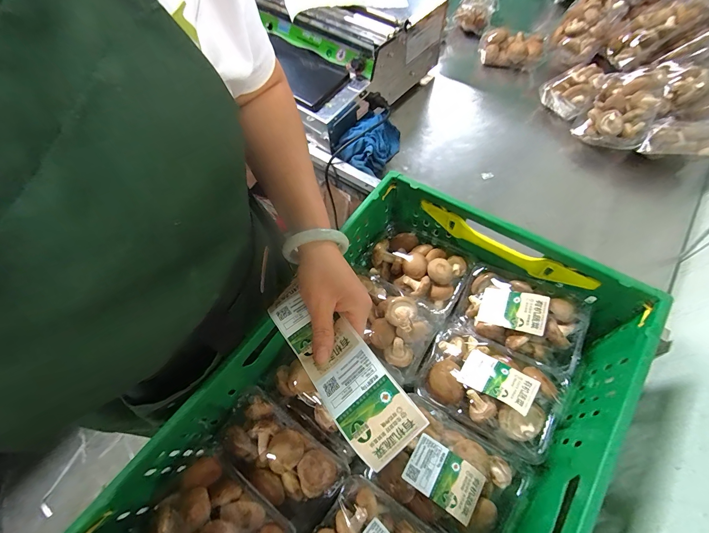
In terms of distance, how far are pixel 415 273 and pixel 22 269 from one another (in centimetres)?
45.1

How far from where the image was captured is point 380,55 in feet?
2.225

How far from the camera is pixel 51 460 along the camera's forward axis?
3.666 ft

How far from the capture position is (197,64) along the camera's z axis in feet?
0.687

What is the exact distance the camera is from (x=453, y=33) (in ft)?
3.037

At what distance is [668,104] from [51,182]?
0.988 m

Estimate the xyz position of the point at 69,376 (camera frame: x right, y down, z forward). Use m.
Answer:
(-0.163, 0.063, 0.181)

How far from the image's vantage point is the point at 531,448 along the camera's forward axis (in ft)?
1.246

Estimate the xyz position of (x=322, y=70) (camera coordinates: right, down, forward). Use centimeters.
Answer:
(-7.7, -47.2, 76.2)

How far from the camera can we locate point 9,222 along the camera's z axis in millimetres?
141

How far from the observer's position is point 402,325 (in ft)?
1.531

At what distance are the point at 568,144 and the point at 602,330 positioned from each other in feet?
1.496

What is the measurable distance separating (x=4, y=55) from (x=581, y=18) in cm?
105.6

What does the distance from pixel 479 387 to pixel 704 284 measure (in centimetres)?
70.0

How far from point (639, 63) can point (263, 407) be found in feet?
3.500

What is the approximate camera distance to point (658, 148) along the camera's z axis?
2.077 feet

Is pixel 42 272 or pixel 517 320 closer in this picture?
pixel 42 272

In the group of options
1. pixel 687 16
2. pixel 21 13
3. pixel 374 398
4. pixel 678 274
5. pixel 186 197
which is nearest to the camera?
pixel 21 13

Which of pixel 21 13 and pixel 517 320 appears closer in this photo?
pixel 21 13

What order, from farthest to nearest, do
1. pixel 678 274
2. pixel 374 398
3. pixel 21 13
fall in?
pixel 678 274
pixel 374 398
pixel 21 13

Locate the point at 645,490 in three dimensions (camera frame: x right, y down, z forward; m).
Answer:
(0.349, 0.269, 0.380)

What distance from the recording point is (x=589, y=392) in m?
0.426
